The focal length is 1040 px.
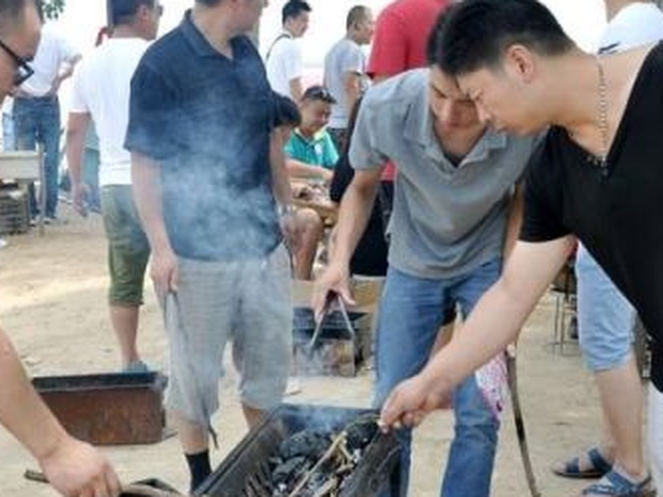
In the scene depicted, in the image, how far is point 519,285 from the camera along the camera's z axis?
10.1 ft

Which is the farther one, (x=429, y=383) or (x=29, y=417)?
(x=429, y=383)

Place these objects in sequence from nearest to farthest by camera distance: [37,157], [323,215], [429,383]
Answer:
1. [429,383]
2. [323,215]
3. [37,157]

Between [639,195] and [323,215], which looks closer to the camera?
[639,195]

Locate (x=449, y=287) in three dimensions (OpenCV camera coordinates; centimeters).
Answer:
(45, 15, 397)

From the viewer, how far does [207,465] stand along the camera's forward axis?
456cm

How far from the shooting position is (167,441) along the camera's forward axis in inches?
222

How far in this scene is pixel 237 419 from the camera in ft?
19.7

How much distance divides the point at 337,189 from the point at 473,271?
2315 mm

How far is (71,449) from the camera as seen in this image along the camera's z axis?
2.38 metres

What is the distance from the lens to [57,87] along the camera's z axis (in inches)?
458

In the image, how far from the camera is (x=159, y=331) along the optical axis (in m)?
7.78

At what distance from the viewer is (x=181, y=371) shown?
4.44m

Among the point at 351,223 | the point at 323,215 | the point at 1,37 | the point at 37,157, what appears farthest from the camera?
the point at 37,157

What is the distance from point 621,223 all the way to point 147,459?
351 centimetres

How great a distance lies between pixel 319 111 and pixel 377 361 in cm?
526

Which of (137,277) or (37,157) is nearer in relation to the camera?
(137,277)

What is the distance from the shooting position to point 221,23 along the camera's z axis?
4274 millimetres

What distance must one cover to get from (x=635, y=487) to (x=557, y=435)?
94cm

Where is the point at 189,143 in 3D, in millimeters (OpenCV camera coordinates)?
(-597, -440, 4391)

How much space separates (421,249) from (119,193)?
104 inches

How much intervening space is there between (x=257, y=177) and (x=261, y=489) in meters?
1.59

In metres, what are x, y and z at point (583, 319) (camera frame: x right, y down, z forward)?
(1.09, 0.31, 4.52)
